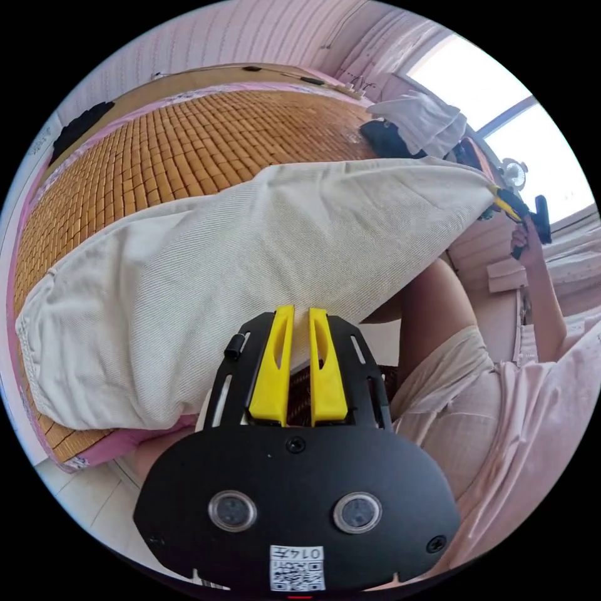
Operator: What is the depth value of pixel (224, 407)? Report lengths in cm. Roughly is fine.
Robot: 6 cm
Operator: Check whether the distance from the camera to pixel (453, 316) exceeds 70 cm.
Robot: nope
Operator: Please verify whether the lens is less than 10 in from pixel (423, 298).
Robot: nope
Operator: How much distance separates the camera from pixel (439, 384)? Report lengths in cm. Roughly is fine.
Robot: 29 cm
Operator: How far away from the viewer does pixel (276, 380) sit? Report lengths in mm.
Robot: 73 mm
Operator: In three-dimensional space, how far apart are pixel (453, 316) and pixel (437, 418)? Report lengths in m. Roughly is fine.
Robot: 0.26 m
